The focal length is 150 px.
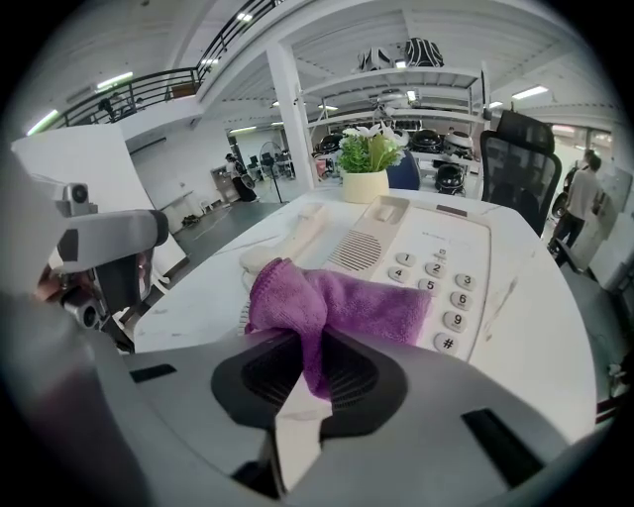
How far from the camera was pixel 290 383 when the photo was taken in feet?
0.254

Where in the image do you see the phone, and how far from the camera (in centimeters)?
[435,247], 12.6 centimeters

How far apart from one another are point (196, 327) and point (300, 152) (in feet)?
6.933

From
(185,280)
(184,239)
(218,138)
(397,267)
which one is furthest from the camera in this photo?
(218,138)

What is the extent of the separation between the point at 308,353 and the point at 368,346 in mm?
45

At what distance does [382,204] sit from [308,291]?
6.73 inches

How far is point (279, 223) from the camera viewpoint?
14.70 inches

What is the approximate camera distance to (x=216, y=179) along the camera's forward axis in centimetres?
384.1

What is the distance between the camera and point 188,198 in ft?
11.080

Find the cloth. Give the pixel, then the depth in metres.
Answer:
(338, 302), 0.106 metres

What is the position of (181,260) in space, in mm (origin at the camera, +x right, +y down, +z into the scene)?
(-1967, 137, 1790)

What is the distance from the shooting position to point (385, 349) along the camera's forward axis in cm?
6.3

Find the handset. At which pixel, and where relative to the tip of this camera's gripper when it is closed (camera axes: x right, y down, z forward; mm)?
(297, 238), offset (-23, -77, 155)

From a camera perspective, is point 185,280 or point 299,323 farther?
point 185,280

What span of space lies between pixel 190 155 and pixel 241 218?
2.724 m

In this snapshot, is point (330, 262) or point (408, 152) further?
point (408, 152)

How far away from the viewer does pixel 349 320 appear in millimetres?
100

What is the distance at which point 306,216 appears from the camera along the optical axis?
0.909 ft

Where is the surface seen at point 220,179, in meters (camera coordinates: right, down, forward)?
(-2.914, -2.228, 3.931)

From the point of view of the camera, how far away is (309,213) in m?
0.281
